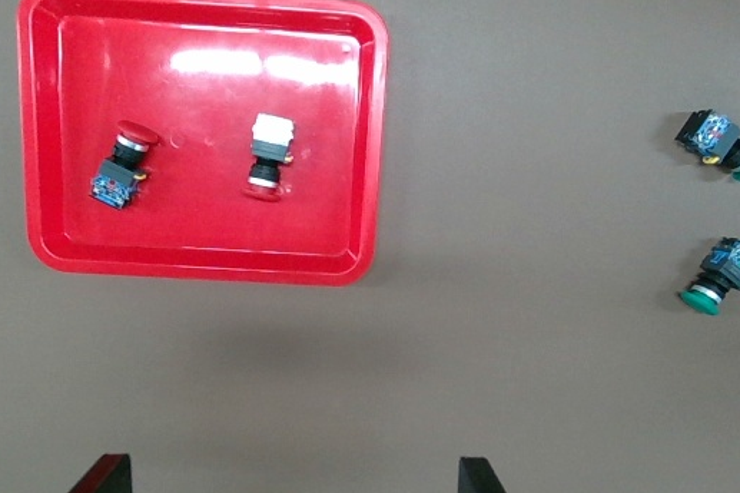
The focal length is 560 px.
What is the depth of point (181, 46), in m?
0.523
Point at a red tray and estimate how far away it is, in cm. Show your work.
Position in the image: (201, 215)
Opposite edges: (21, 123), (381, 147)
Span in pixels = sqrt((381 - 21)^2 + (147 - 123)^2) = 361 px
Actual span: about 33.3 cm
Depth = focal length * actual span / span in pixels = 560 * 33.3 / 361 = 51.7 cm
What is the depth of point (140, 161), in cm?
52.2
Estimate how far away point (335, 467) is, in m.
0.617
